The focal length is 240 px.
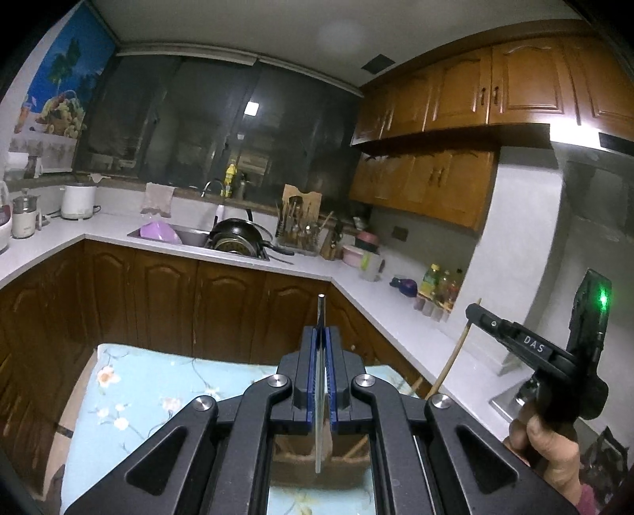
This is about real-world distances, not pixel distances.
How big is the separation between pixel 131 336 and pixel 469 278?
1696 mm

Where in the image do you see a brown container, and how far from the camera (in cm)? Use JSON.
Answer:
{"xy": [294, 471], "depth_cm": 26.8}

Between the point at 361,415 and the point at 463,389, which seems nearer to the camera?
the point at 361,415

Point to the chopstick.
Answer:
(456, 353)

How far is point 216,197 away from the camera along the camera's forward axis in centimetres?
151.4

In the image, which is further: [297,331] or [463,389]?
[297,331]

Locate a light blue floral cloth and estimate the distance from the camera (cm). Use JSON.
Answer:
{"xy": [159, 396], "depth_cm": 35.1}

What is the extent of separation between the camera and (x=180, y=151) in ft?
4.479

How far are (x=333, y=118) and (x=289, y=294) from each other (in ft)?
4.546

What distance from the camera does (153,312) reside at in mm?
1036

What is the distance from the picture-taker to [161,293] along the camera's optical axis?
1028mm

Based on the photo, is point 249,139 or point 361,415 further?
point 249,139

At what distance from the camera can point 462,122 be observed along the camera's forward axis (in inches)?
33.04

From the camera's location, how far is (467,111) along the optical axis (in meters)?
0.804

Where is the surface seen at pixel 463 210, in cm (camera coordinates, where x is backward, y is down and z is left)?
(-95.7, -27.9, -66.9)

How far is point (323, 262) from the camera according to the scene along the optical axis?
1.586 meters

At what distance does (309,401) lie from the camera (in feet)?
0.234

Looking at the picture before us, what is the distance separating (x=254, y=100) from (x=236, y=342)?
63.36 inches

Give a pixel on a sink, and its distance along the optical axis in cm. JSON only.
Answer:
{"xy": [190, 236], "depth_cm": 136.2}

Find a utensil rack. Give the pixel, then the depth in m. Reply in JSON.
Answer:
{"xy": [299, 234], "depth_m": 1.661}

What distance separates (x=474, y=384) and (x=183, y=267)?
4.058 feet

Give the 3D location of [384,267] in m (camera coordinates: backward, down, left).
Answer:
(-1.818, -0.037, -0.518)

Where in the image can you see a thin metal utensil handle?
[320, 317]
